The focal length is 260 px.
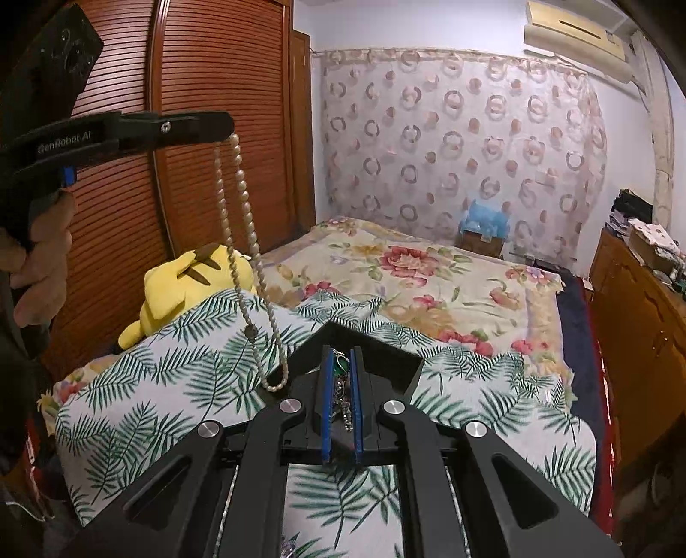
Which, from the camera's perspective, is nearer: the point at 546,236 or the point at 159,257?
the point at 159,257

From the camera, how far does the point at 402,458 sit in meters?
0.06

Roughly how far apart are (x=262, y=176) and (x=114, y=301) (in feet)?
2.76

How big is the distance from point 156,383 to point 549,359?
98.1 centimetres

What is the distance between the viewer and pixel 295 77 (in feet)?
3.35

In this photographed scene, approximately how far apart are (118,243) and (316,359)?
0.83 m

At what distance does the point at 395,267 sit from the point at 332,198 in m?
1.43

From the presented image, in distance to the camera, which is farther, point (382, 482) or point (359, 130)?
point (359, 130)

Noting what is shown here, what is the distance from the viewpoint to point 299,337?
0.38 m

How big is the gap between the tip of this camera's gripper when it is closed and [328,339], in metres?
0.20

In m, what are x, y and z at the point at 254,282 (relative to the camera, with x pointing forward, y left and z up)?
(0.896, 0.306, 0.025)

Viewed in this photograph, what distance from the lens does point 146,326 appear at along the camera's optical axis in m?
0.57

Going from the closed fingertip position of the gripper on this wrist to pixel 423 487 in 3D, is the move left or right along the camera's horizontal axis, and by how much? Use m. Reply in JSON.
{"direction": "right", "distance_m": 0.018}

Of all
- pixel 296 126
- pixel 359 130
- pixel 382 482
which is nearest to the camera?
pixel 382 482

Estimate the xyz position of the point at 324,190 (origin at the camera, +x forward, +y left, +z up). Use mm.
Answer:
(2316, 161, 914)

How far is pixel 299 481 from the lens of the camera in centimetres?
20.5

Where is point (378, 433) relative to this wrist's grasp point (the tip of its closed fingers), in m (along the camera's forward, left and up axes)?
(-0.058, -0.010, -0.007)

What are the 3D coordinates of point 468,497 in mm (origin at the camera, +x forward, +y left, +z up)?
(48, -34, -55)

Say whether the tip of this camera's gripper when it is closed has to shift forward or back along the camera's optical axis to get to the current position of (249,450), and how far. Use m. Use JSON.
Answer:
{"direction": "back", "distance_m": 0.072}

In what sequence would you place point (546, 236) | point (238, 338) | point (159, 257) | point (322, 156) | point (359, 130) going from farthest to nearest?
point (322, 156) → point (359, 130) → point (546, 236) → point (159, 257) → point (238, 338)

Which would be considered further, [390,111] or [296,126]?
[390,111]

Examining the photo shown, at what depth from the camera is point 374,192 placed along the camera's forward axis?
2087 millimetres

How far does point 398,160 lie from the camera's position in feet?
6.06

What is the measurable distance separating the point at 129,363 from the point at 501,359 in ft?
2.59

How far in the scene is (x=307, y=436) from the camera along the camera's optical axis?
69 millimetres

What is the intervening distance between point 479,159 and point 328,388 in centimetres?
201.9

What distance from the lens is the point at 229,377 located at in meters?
0.32
